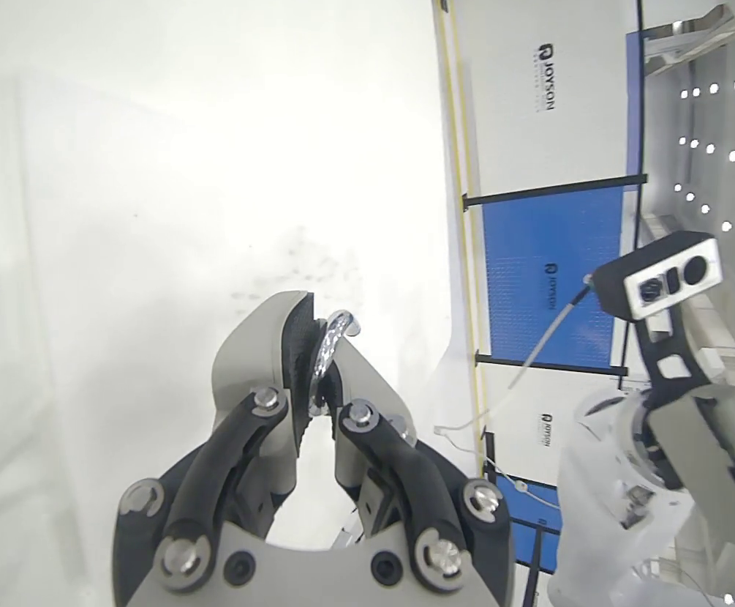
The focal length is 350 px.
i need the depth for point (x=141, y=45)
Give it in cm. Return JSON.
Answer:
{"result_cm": 13.7}
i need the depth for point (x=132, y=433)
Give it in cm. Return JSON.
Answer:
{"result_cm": 13.6}
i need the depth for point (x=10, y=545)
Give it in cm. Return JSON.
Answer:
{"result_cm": 9.6}
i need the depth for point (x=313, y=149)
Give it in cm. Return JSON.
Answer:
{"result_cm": 24.2}
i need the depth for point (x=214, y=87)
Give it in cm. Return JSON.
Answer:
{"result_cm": 17.1}
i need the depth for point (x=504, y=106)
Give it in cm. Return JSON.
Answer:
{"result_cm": 259.3}
